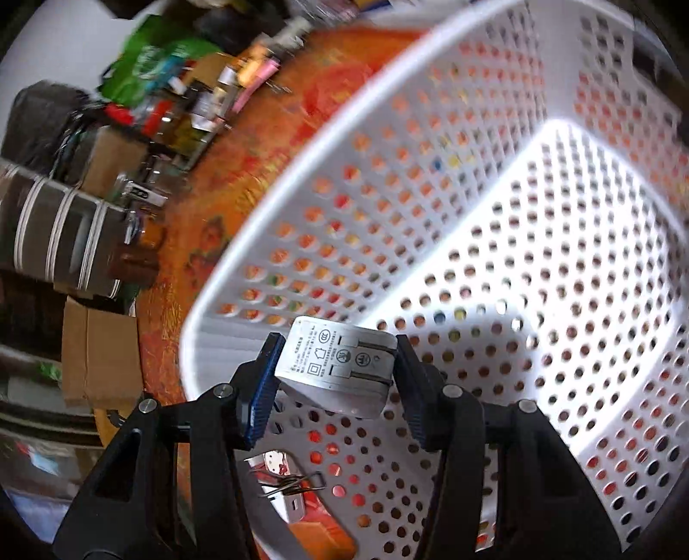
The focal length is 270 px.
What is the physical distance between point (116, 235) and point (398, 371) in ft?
2.24

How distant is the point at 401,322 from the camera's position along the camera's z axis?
18.9cm

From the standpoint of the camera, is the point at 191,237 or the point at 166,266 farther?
the point at 166,266

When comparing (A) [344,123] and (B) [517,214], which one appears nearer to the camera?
(A) [344,123]

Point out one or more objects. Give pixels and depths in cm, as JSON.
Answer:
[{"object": "perforated white plastic basket", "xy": [431, 181], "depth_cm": 13.8}, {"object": "square white plastic charger", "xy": [338, 366], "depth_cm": 9.4}]

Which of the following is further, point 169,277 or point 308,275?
point 169,277

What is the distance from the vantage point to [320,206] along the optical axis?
112 mm

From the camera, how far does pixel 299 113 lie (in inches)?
12.95

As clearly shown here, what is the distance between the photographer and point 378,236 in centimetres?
14.9

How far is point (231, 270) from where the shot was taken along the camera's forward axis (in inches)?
4.38

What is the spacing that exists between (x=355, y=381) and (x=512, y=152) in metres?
0.19

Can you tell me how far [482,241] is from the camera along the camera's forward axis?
16.4 cm

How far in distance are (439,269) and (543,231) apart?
8.3 cm

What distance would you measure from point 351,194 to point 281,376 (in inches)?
3.28

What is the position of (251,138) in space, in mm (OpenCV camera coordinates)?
(-145, -223, 387)

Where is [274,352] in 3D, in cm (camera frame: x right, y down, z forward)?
(-2.5, 3.2, 10.0)

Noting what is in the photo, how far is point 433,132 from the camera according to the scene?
0.372 feet

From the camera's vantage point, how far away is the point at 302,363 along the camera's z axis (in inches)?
3.77
